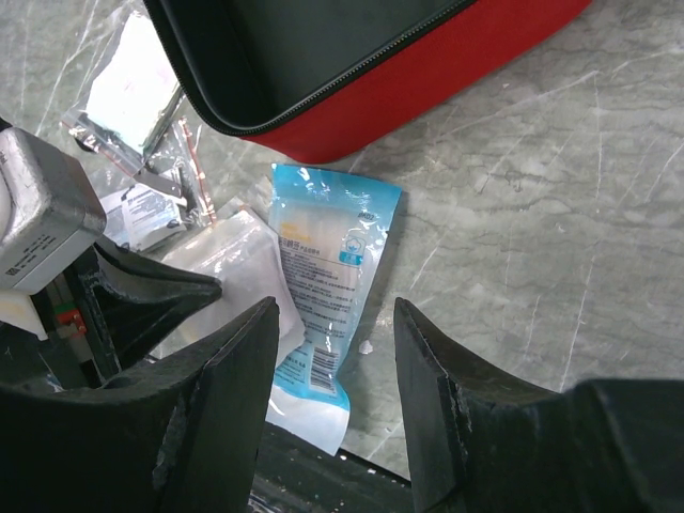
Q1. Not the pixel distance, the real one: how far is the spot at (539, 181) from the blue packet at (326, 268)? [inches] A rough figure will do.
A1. roughly 5 inches

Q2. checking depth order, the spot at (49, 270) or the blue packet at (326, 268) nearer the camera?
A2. the spot at (49, 270)

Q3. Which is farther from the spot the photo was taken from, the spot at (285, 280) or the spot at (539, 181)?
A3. the spot at (285, 280)

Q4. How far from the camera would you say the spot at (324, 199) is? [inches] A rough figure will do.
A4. roughly 11 inches

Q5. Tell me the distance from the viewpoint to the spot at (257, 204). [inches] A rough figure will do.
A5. roughly 12 inches

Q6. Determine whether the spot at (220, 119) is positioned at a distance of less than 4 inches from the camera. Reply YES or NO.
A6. NO

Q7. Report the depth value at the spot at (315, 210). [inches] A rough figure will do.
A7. roughly 11 inches

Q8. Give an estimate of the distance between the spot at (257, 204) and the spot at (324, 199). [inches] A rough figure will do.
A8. roughly 2 inches

